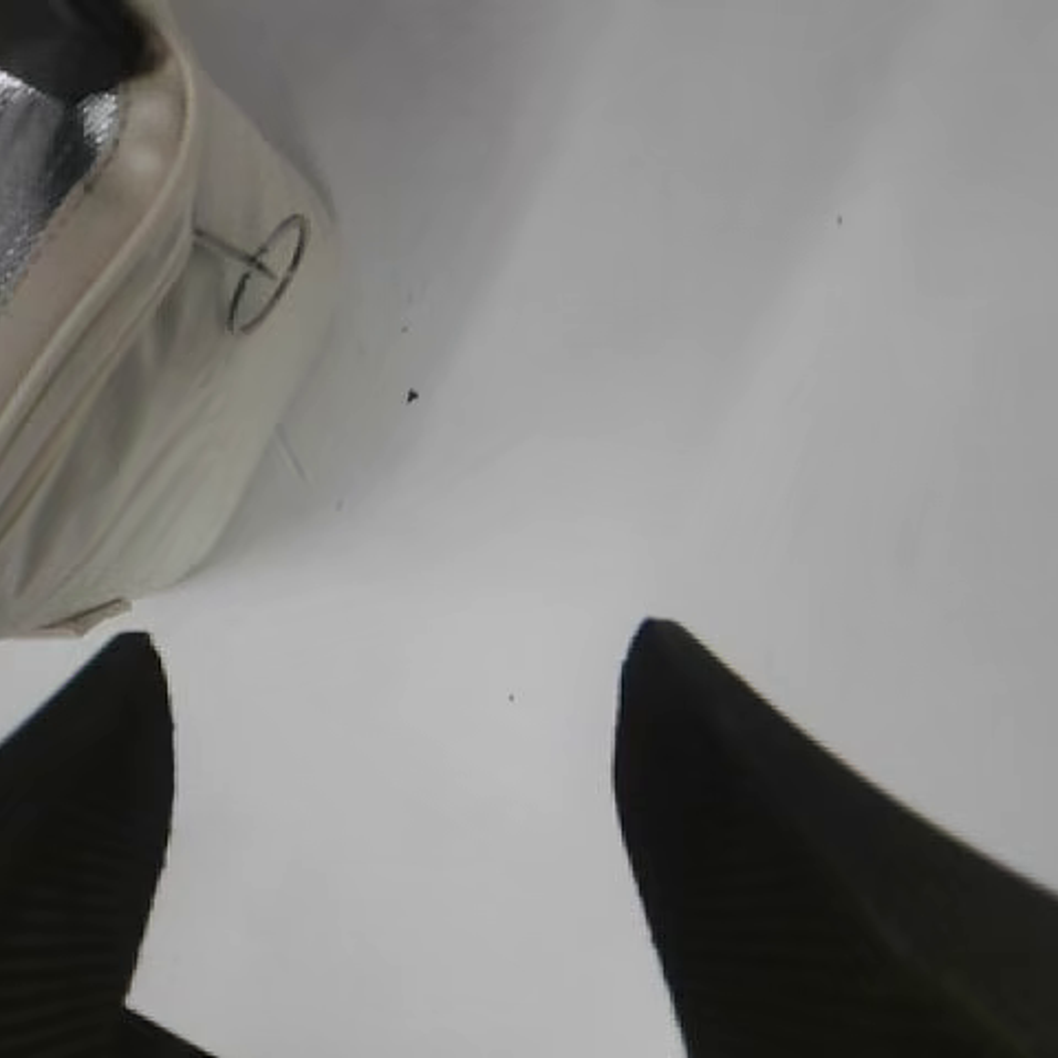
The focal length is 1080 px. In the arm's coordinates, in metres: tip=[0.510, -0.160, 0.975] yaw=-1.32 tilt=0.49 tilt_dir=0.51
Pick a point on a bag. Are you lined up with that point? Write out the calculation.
Bag: pixel (12, 325)
Where the gripper would land: (474, 610)
Error right in the picture ≈ -0.065 m
Error up in the picture ≈ 0.055 m
Picture right, in the arm's axes = (cos(yaw), sin(yaw)) = (cos(-1.32), sin(-1.32)) = (0.248, -0.969)
Picture up, in the arm's axes = (-sin(yaw), cos(yaw)) = (0.969, 0.248)
Move = error right × picture right + error up × picture up = -0.065 × (0.248, -0.969) + 0.055 × (0.969, 0.248) = (0.037, 0.077) m
Target = tip + move = (0.510, -0.160) + (0.037, 0.077) = (0.547, -0.083) m
Length of the move = √(0.037² + 0.077²) = 0.085 m
Lined up (within 0.02 m)? 0.085 ≥ 0.02, so no
